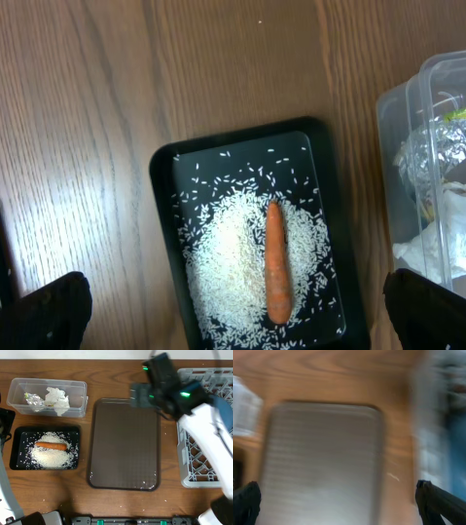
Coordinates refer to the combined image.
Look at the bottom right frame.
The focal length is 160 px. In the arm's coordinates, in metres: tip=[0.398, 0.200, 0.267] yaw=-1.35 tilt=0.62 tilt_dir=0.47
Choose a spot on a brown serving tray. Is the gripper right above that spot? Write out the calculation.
Brown serving tray: at (321, 457)
Where the gripper would land: (355, 472)
Gap right in the image ≈ -0.081 m
Gap up in the image ≈ 0.035 m
Image right, in the arm's axes = (cos(yaw), sin(yaw)) = (cos(-1.35), sin(-1.35)) = (0.219, -0.976)
Image up, in the arm's axes = (-sin(yaw), cos(yaw)) = (0.976, 0.219)
Move = gap right · image right + gap up · image up = -0.081 · (0.219, -0.976) + 0.035 · (0.976, 0.219) = (0.016, 0.087) m
Goal = tip + move = (0.398, 0.200) + (0.016, 0.087) = (0.414, 0.287) m
Distance to move = √(0.016² + 0.087²) = 0.088 m
Lined up (within 0.02 m)? 0.088 ≥ 0.02, so no
